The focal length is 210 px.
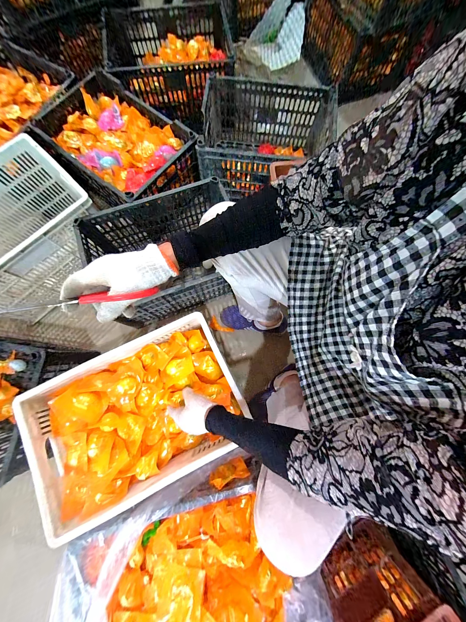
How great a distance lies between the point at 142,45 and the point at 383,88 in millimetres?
1058

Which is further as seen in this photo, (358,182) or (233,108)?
(233,108)

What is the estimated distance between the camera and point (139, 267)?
0.275 metres

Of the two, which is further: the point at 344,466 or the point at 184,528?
the point at 184,528

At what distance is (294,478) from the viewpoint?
28.4 centimetres

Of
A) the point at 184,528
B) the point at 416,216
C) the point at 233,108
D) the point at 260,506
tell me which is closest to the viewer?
the point at 416,216

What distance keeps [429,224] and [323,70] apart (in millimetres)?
1348

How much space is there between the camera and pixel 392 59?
84.1 cm

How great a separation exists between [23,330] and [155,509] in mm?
759

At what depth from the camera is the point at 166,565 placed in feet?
1.367

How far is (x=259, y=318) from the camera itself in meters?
0.637

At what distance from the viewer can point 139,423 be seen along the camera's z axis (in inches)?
20.04

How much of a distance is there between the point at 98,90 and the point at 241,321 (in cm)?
95.0

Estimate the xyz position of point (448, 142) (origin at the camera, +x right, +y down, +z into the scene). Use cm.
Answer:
(15.6, -12.2, 15.1)

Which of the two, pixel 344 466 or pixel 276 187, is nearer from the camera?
pixel 344 466

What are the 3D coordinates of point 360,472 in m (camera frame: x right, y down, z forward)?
(0.136, 0.171, 0.222)

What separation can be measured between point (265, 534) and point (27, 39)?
5.784 feet

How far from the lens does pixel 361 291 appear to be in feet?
0.910

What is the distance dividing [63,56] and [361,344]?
5.345 ft

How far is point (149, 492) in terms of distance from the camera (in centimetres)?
43.3

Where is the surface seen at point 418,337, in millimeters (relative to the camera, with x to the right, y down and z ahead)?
(170, 24, 191)

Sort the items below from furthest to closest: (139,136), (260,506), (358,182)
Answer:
(139,136) → (260,506) → (358,182)

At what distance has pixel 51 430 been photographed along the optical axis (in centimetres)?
50.2
